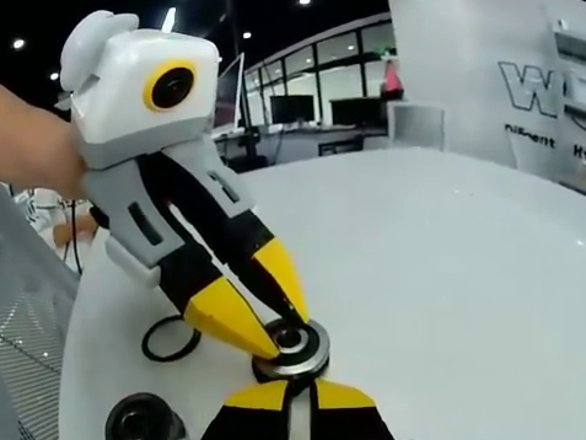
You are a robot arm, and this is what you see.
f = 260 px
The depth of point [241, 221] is 14 cm.
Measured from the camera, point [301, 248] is 26 cm away.
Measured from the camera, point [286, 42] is 344 cm away.
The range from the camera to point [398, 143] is 168 cm.
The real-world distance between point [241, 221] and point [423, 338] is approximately 13 cm.
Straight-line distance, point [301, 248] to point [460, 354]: 17 cm.
